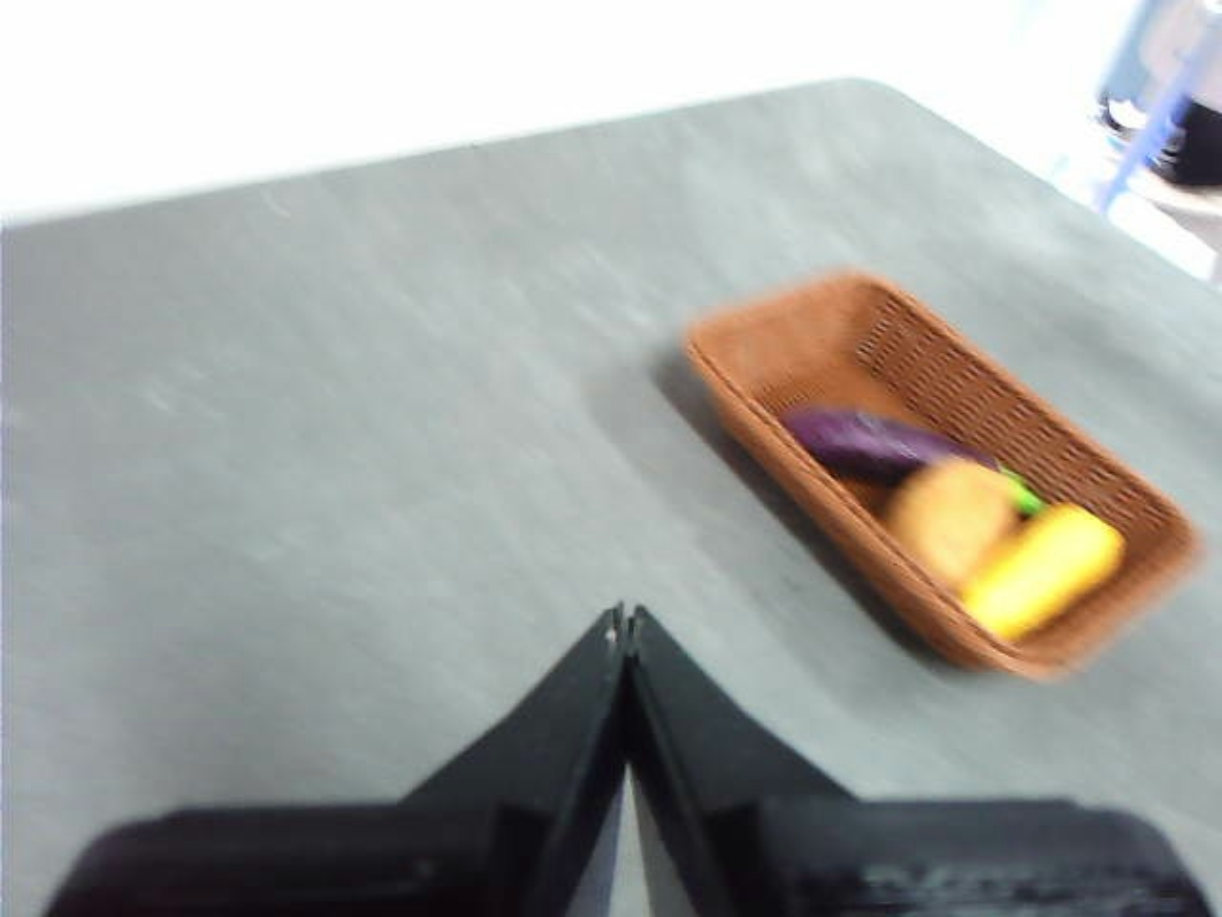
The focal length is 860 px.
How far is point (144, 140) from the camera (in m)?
0.647
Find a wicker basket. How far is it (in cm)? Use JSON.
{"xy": [842, 342], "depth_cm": 67.2}
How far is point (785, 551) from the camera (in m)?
0.531
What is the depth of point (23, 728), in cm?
39.1
